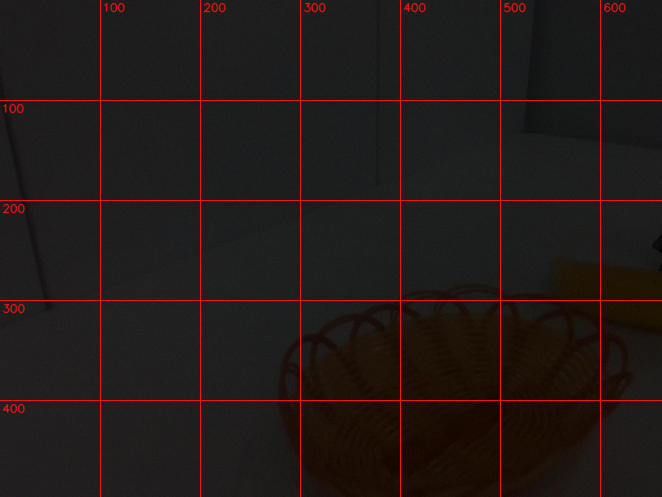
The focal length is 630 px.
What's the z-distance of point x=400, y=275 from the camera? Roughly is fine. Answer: around 49 cm
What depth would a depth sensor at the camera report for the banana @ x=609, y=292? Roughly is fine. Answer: around 41 cm
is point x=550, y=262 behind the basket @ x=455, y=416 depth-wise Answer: yes
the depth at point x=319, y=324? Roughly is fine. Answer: around 42 cm
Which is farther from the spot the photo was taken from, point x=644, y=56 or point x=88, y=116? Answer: point x=644, y=56
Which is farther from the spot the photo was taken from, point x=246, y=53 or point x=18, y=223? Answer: point x=246, y=53
